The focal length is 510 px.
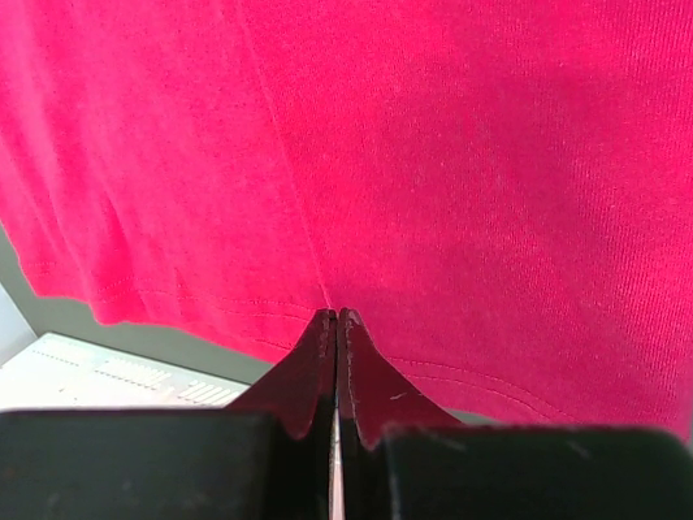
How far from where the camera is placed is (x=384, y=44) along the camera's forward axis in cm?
12.9

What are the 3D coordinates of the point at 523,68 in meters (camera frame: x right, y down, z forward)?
(0.040, -0.043, 0.115)

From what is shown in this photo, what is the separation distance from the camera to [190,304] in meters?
0.243

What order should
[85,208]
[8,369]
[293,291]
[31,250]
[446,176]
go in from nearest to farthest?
1. [446,176]
2. [293,291]
3. [85,208]
4. [31,250]
5. [8,369]

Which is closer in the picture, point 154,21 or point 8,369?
point 154,21

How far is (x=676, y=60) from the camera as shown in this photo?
9.9 centimetres

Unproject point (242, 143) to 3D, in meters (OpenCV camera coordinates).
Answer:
(-0.036, -0.040, 0.173)

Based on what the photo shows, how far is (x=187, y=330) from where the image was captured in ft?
0.864

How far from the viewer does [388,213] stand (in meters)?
0.156

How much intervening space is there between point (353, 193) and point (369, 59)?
1.63 inches

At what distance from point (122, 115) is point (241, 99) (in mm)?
63

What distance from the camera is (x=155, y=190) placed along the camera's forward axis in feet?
0.693

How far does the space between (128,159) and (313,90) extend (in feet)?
0.342

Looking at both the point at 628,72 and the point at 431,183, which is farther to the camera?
the point at 431,183

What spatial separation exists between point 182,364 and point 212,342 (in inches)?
1.92

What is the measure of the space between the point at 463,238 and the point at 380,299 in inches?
1.65

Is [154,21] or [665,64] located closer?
[665,64]

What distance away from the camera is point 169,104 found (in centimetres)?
17.9

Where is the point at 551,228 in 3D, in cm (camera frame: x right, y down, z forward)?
(5.2, -0.8, 12.9)

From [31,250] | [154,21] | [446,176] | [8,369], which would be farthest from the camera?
[8,369]

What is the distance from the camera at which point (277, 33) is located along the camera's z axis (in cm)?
14.0

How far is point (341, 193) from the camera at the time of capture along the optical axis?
0.529 ft

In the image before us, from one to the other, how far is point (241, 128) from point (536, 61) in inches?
3.77
